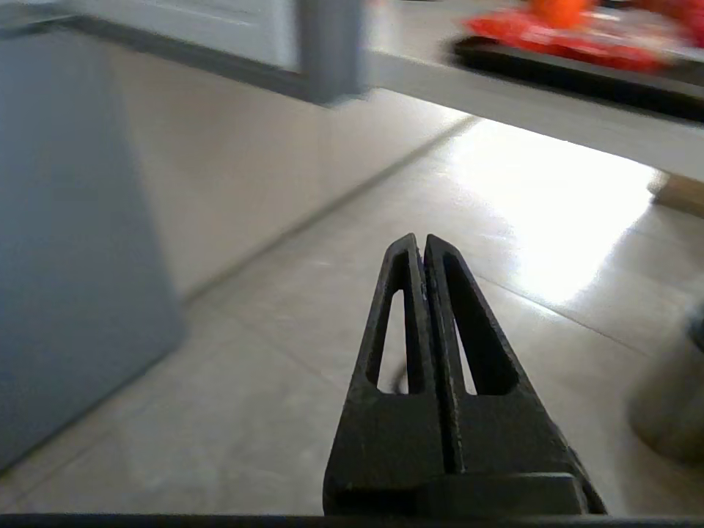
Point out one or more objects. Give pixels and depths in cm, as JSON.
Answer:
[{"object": "counter", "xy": [571, 125], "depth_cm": 38.9}]

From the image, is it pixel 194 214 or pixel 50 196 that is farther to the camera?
pixel 194 214

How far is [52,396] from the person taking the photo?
98.3cm

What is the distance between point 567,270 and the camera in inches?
54.56

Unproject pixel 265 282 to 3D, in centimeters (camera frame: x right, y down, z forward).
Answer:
(-24.0, 5.3, 134.7)

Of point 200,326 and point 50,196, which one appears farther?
point 200,326

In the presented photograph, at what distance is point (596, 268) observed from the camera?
1.389 meters

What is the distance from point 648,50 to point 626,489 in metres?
0.885

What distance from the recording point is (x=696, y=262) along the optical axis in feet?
4.562

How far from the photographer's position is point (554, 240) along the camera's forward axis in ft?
4.821

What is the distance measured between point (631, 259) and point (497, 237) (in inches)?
16.28

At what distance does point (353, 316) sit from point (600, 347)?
2.140ft

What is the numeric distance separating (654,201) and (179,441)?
1.654 meters

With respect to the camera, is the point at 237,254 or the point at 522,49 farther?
the point at 237,254

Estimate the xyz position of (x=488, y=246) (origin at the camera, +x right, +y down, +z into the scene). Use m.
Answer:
(0.430, -0.056, 1.461)

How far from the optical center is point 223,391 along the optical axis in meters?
1.107

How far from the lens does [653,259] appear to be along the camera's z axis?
1.401m

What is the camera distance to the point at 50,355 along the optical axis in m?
0.947
